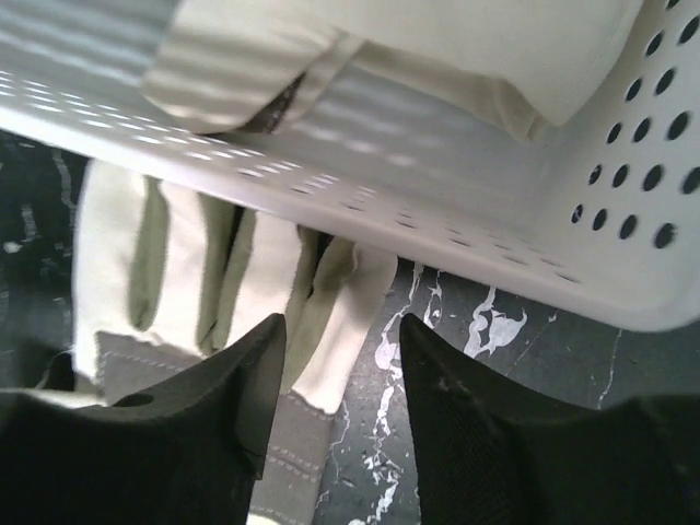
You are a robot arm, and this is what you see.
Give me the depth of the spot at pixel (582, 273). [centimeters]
Approx. 12.2 centimeters
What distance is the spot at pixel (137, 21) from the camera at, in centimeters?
Approx. 17.0 centimeters
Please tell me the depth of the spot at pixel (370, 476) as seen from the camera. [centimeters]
Approx. 21.4 centimeters
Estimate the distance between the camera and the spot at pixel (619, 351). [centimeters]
Approx. 18.8 centimeters
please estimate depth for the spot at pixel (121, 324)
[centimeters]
Approx. 19.3 centimeters
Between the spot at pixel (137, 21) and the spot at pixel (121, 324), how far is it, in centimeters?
Approx. 12.8 centimeters
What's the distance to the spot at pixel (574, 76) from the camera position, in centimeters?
Approx. 13.9 centimeters
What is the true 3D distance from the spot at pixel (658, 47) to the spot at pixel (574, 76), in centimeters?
Approx. 2.6 centimeters
